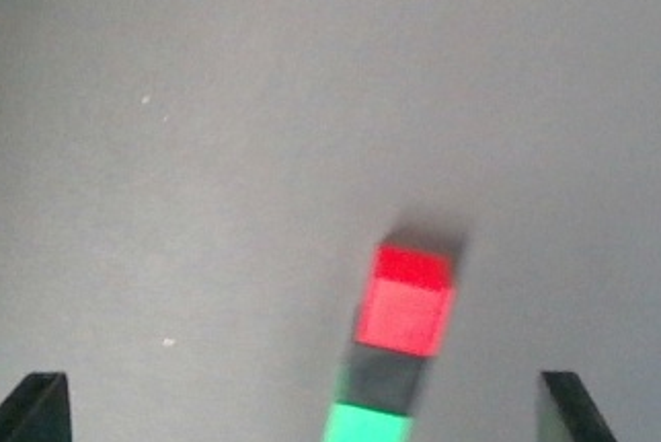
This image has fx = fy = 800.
width of the red cube @ (409,290) in scene (centimeters): 4
camera-to-green cube @ (364,440) distance (centimeters): 39
